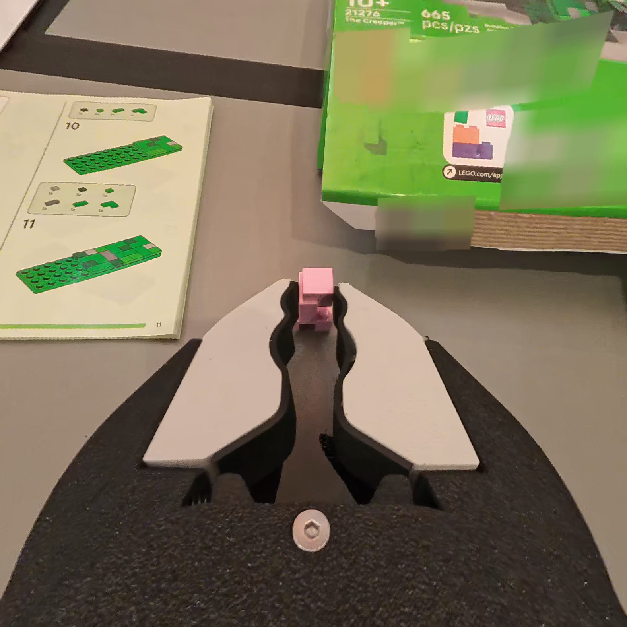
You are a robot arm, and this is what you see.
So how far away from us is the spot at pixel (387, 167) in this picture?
Looks like 132 mm.
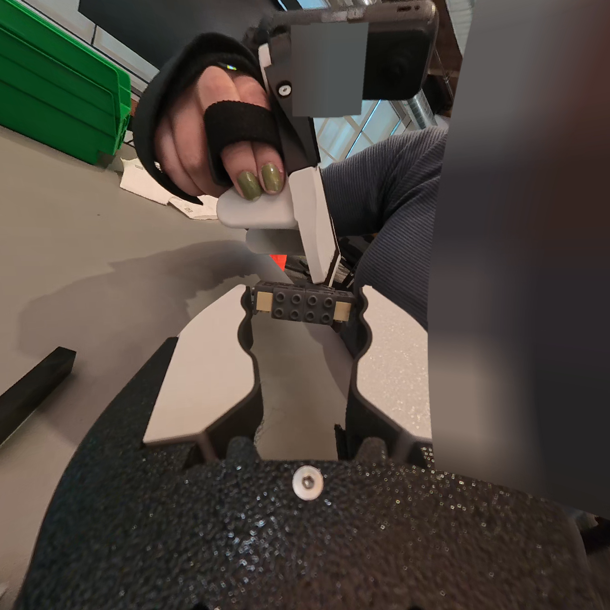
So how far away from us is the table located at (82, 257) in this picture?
Looks like 211 mm.
